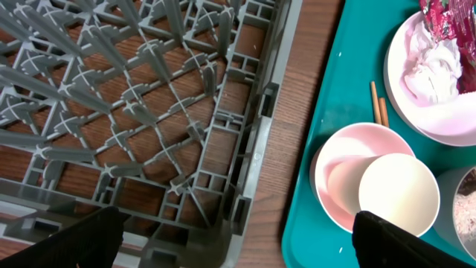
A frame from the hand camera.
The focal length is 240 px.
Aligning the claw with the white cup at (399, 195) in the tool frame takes 144 mm right and 71 mm down.
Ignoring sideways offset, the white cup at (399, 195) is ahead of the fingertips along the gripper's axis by 99 mm.
